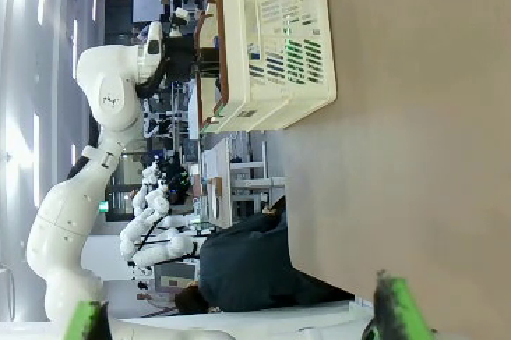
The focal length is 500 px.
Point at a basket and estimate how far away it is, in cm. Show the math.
Pixel: (278, 70)
Endpoints: (220, 49), (332, 54)
Size in pixels = √((332 - 220)² + (54 - 49)²) = 112 px
True size ≈ 20.1 cm
Distance = focal length × true size / size in pixels = 500 × 20.1 / 112 = 89.7 cm
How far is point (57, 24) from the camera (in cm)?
471.6
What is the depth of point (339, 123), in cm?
87.8
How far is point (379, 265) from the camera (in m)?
0.74
